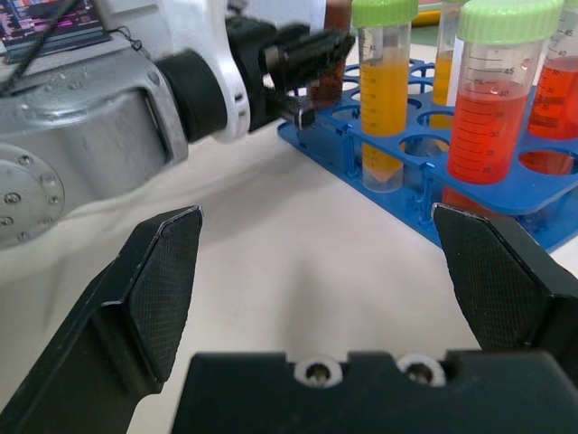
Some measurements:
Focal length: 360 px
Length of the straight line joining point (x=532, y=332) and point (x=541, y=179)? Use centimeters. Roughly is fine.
13 centimetres.
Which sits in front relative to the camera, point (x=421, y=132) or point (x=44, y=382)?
Point (x=44, y=382).
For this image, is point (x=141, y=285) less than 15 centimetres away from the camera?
Yes.
